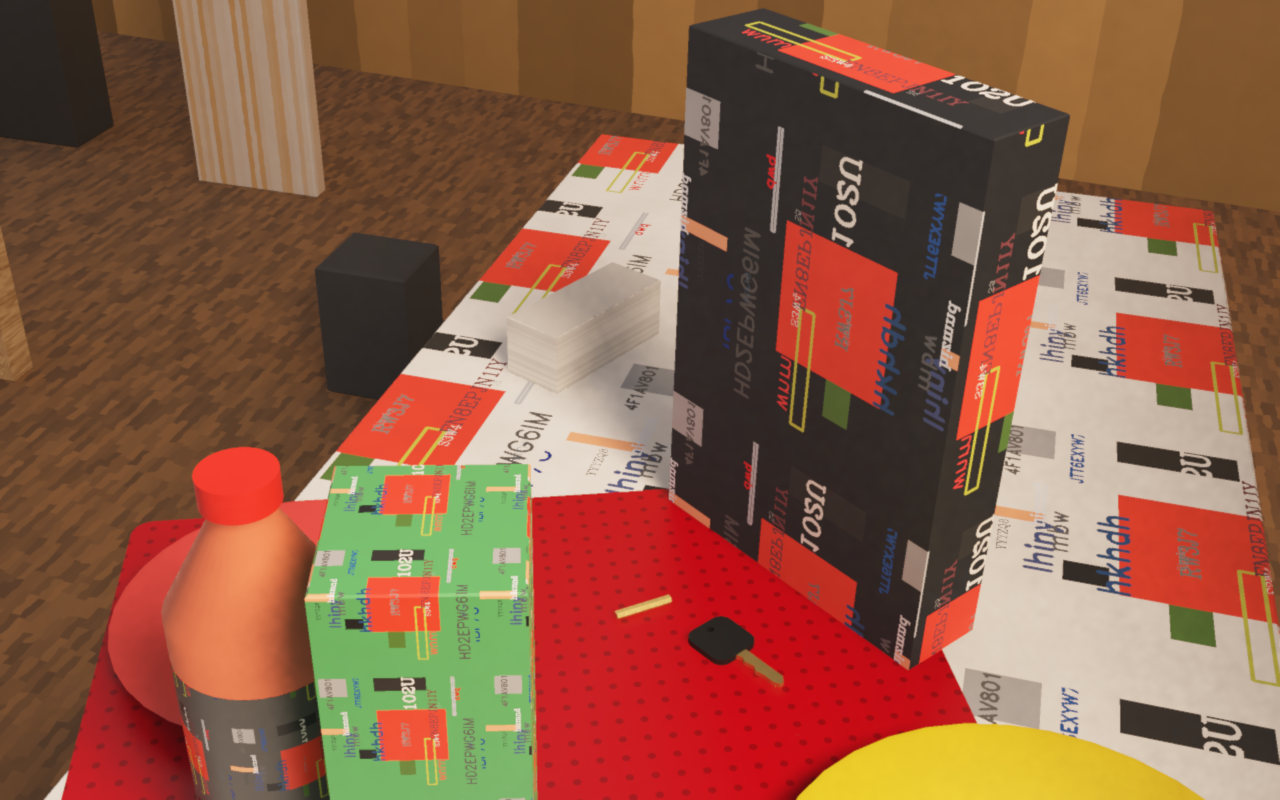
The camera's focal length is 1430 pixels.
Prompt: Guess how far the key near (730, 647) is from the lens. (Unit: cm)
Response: Estimated at 71.6cm.

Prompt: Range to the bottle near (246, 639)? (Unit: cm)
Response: The camera is 50.9cm from the bottle near (246, 639).

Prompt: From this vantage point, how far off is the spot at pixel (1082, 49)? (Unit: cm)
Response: Looks like 278.8cm.

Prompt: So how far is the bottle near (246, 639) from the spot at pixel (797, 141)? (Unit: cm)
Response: Somewhere around 32.5cm.

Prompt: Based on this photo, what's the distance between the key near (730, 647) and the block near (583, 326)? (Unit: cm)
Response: Somewhere around 28.1cm.

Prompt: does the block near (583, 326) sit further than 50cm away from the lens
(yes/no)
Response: Yes

